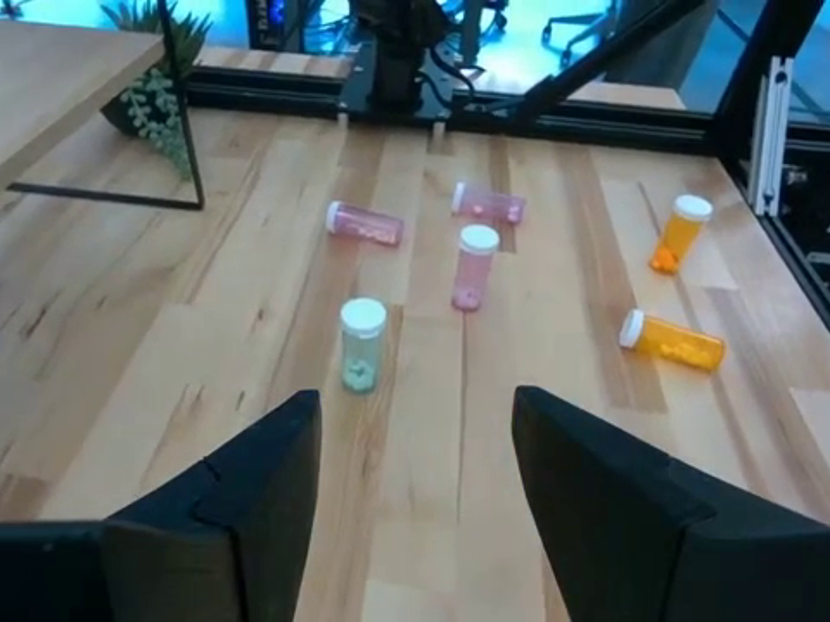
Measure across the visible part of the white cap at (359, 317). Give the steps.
Physical size ≈ 2.6 cm
Opposite edges: (341, 317), (386, 317)
Apparent size = 386 - 341 = 45 px
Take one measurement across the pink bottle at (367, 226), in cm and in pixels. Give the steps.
Physical size ≈ 6.5 cm
Opposite edges: (327, 215), (402, 236)
Apparent size = √((402 - 327)² + (236 - 215)²) = 78 px
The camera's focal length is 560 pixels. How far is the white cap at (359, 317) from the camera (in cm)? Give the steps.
Depth = focal length · physical size / apparent size = 560 · 2.6 / 45 = 32.4 cm
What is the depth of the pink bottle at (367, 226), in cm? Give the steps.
Depth = focal length · physical size / apparent size = 560 · 6.5 / 78 = 46.7 cm
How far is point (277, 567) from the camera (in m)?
0.07
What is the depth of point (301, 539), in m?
0.09
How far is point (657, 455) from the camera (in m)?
0.07
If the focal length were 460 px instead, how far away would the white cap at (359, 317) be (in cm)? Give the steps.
Depth = focal length · physical size / apparent size = 460 · 2.6 / 45 = 26.6 cm
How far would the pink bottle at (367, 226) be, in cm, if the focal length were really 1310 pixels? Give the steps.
Depth = focal length · physical size / apparent size = 1310 · 6.5 / 78 = 109.2 cm
